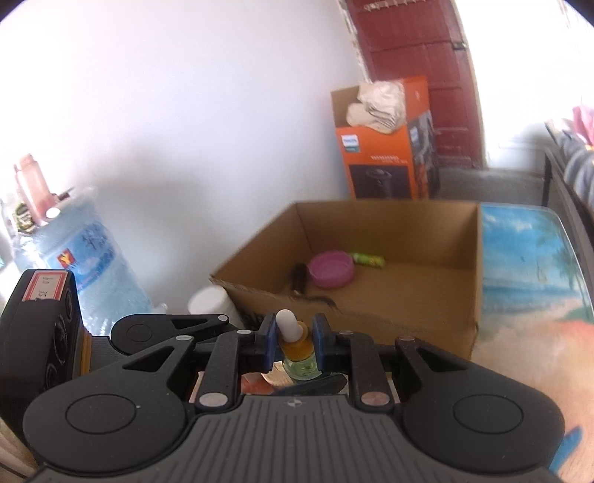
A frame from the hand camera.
What distance separates the surface at <387, 104> from the camera (centimetres)? Leave out the unit.
115.3

How far away does the open cardboard box at <438, 308> sit from the point where this was shot (centimetres)? Leave out the unit.
31.7

Along the viewing direction, how far away is the surface at <249, 123> (centimetres)? Leave out the unit.
104.2

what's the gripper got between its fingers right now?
It appears to be holding a small bottle with a whitish rounded top and an orange-yellow neck.

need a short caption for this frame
Gripper in front of an open cardboard box

Relative to the camera, is the pink bowl at <331, 269> farther off than the surface at <104, 131>?
no

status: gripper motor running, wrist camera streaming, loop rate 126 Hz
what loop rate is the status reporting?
126 Hz

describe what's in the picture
A black two-fingered gripper is in front of an open cardboard box with a pink round item inside, with a large water bottle on the left, an orange box and a dark red door behind, and a beach-scene surface on the right.

